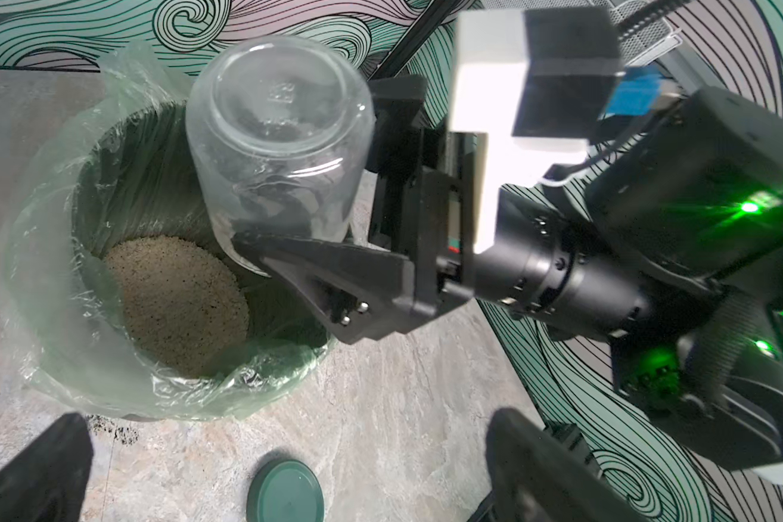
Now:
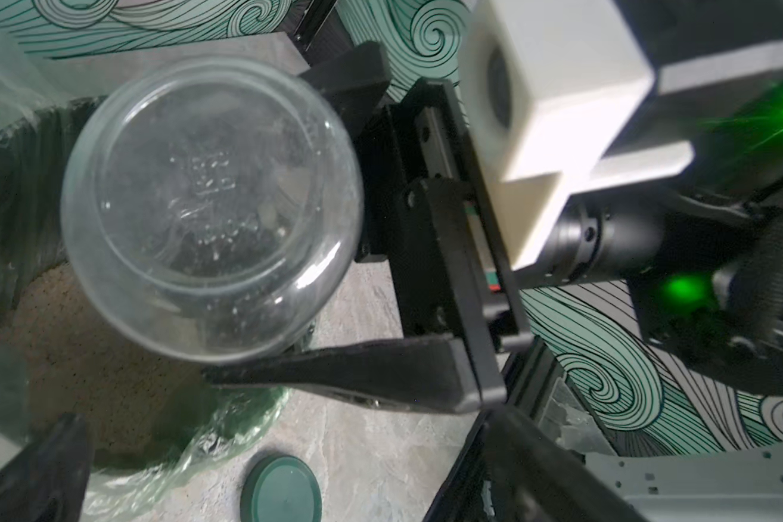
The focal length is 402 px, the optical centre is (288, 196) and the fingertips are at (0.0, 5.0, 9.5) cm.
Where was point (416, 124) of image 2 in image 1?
[438, 143]
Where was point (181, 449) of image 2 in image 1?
[226, 375]
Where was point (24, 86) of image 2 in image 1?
[157, 84]
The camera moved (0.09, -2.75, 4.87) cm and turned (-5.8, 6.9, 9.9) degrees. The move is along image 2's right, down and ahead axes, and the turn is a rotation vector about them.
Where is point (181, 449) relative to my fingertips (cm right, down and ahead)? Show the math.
Match in image 1: (226, 375)
Lens distortion: small
Corrected for the turn = (226, 375) rotated by (5.8, -6.9, -9.9) degrees = (207, 343)
Shift in y = 343 - 449 = -106 px
Pixels from centre = 343 - 196 = 147 px
Depth = (focal length · move down - pixels from centre · move ahead) / shift = (402 · (-2.75) - 147 · 4.87) / (-106) = (-1105.5 - 715.89) / (-106) = -1821.39 / (-106) = 17.2 cm
Right of the camera ≈ -4.6 cm
Down from the camera ≈ 10.1 cm
Offset = (right, down, depth) - fingertips = (-4.6, 10.1, 17.2) - (0.0, 5.0, 9.5) = (-4.6, 5.1, 7.7) cm
Between the fingers? no
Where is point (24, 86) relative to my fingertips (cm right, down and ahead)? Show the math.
Match in image 1: (157, 84)
Lens distortion: small
Corrected for the turn = (157, 84) rotated by (5.8, -6.9, -9.9) degrees = (73, 63)
Shift in x = 73 - 24 = 49 px
Pixels from centre = 73 - 288 = -215 px
Depth = (focal length · move right - pixels from centre · move ahead) / shift = (402 · 0.09 - (-215) · 4.87) / 49 = (36.18 - (-1047.05)) / 49 = 1083.23 / 49 = 22.1 cm
Right of the camera ≈ -14.5 cm
Down from the camera ≈ -5.7 cm
Offset = (right, down, depth) - fingertips = (-14.5, -5.7, 22.1) - (0.0, 5.0, 9.5) = (-14.5, -10.7, 12.6) cm
Between the fingers? no
